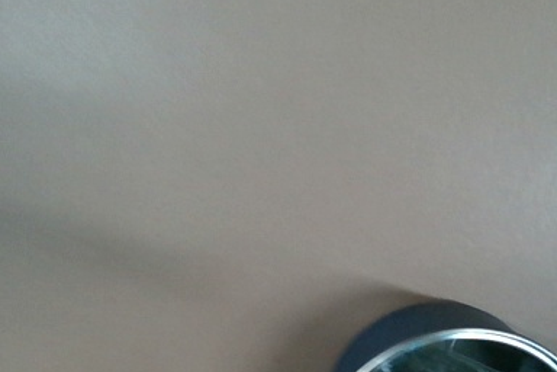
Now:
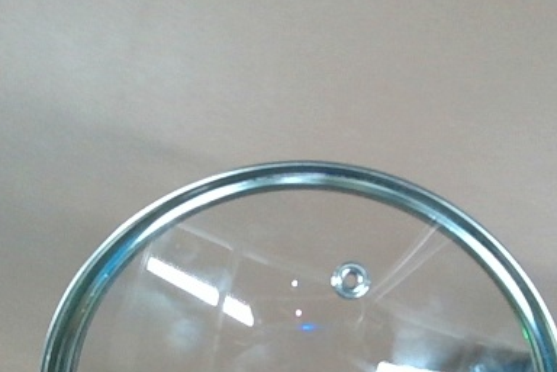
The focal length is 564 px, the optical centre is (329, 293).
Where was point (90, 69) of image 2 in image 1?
out of view
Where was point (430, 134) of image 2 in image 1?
[314, 55]
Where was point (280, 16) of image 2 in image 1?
out of view
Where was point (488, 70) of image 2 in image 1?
out of view
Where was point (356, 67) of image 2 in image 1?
out of view
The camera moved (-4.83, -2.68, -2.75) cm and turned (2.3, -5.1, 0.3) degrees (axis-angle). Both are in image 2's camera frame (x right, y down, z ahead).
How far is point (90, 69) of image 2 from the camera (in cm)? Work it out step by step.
Match in image 1: out of view, so can't triangulate
Depth by eye ≈ 39.9 cm
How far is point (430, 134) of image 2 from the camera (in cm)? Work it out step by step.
Match in image 1: (314, 55)
Lens distortion: small
Corrected for the turn = (314, 55) rotated by (-2.3, 5.1, -0.3) degrees = (363, 81)
Shift in x = 363 - 430 = -67 px
Pixels from centre = 363 - 329 = 34 px
Depth = (focal length · move right - pixels from centre · move ahead) / shift = (564 · (-4.83) - 34 · (-2.75)) / (-67) = (-2724.12 - (-93.5)) / (-67) = -2630.62 / (-67) = 39.3 cm
